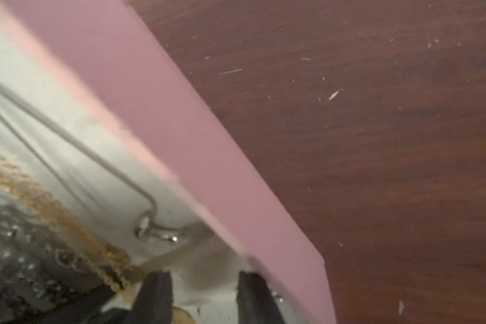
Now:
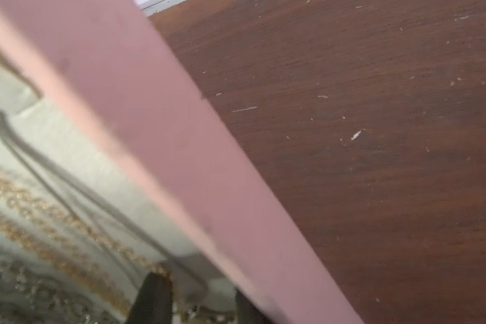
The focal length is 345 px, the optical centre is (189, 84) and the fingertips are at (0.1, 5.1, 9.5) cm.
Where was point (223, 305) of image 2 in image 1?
[173, 222]
